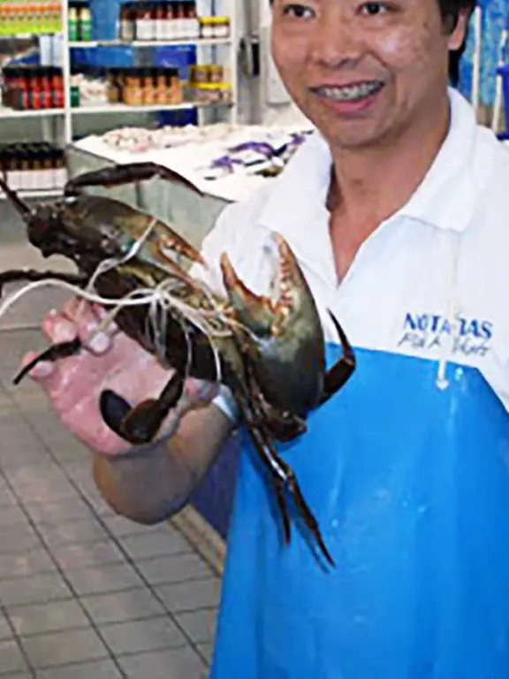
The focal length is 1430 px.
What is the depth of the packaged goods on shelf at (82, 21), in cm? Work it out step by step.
Endpoints: (80, 2), (81, 41)
Real size ≈ 21.5 cm
Size in the image = sqrt((81 - 80)^2 + (41 - 2)^2) = 39 px
Depth = focal length * real size / size in the image = 1430 * 21.5 / 39 = 788.3 cm
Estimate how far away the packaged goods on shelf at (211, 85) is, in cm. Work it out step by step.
Endpoints: (189, 83), (231, 84)
Real size ≈ 24.3 cm
Size in the image = sqrt((231 - 189)^2 + (84 - 83)^2) = 42 px
Depth = focal length * real size / size in the image = 1430 * 24.3 / 42 = 827.4 cm
